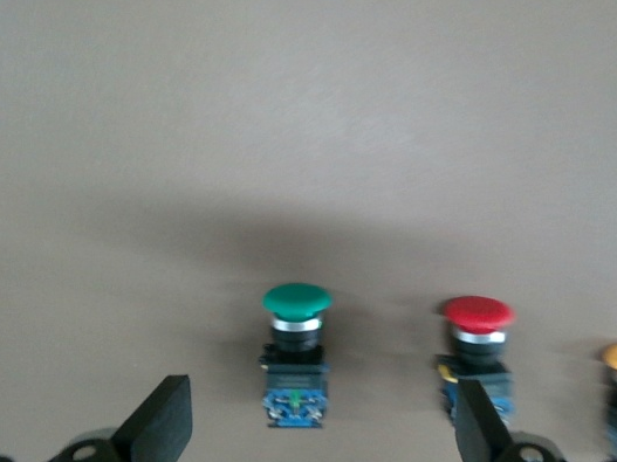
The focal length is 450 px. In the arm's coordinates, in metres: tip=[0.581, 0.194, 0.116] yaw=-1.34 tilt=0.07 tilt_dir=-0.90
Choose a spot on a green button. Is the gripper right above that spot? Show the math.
Green button: at (296, 352)
Spot straight below the gripper: (325, 315)
Offset right in the image: about -0.017 m
Offset up in the image: about -0.020 m
Image right, in the arm's axes = (cos(yaw), sin(yaw)) = (cos(-1.34), sin(-1.34)) = (0.229, -0.973)
Image up, in the arm's axes = (-sin(yaw), cos(yaw)) = (0.973, 0.229)
Move = offset right * image right + offset up * image up = -0.017 * (0.229, -0.973) + (-0.020) * (0.973, 0.229) = (-0.023, 0.012) m
Goal = tip + move = (0.581, 0.194) + (-0.023, 0.012) = (0.558, 0.206) m
Length of the move = sqrt((-0.023)^2 + 0.012^2) = 0.026 m
Lined up (within 0.02 m)? 0.026 >= 0.02, so no
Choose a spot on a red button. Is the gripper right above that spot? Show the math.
Red button: at (479, 347)
Spot straight below the gripper: (325, 315)
Offset right in the image: about 0.088 m
Offset up in the image: about -0.021 m
Image right, in the arm's axes = (cos(yaw), sin(yaw)) = (cos(-1.34), sin(-1.34)) = (0.229, -0.973)
Image up, in the arm's axes = (-sin(yaw), cos(yaw)) = (0.973, 0.229)
Move = offset right * image right + offset up * image up = 0.088 * (0.229, -0.973) + (-0.021) * (0.973, 0.229) = (0.000, -0.090) m
Goal = tip + move = (0.581, 0.194) + (0.000, -0.090) = (0.581, 0.104) m
Length of the move = sqrt(0.000^2 + (-0.090)^2) = 0.090 m
Lined up (within 0.02 m)? 0.090 >= 0.02, so no
